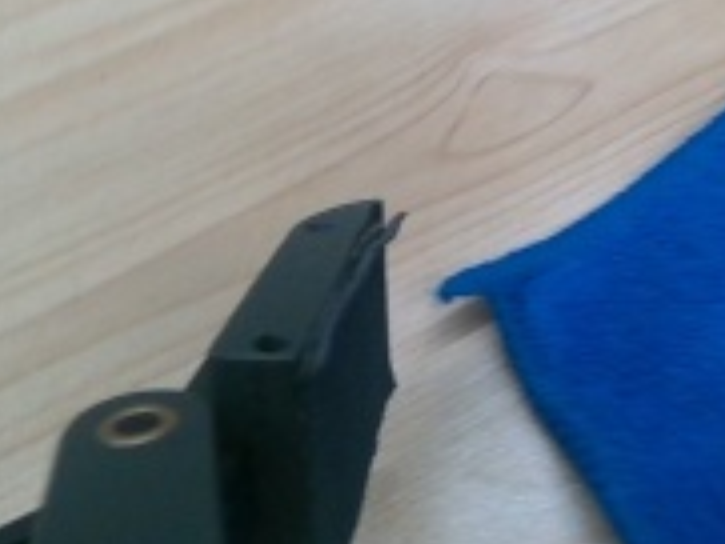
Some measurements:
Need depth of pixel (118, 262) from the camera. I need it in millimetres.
Around 150 millimetres
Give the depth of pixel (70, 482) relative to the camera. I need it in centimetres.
Around 6.7 centimetres
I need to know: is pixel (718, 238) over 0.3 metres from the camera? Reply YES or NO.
NO
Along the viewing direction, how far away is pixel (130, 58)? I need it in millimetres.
Around 170 millimetres
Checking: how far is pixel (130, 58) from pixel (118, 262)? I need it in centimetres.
Around 4.3 centimetres
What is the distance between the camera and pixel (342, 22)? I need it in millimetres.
Around 168 millimetres
